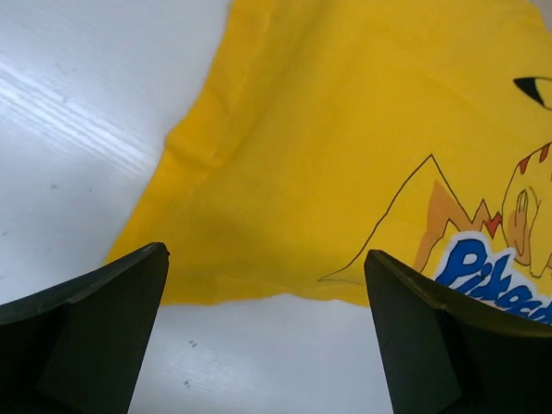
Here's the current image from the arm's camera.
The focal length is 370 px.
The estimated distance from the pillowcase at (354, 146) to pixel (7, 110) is 27.6 cm.
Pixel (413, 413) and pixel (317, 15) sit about 30.1 cm from each other.
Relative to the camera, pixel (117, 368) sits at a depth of 10.7 cm.
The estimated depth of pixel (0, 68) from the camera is 26.3 cm.
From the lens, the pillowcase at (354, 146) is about 33.1 cm away.
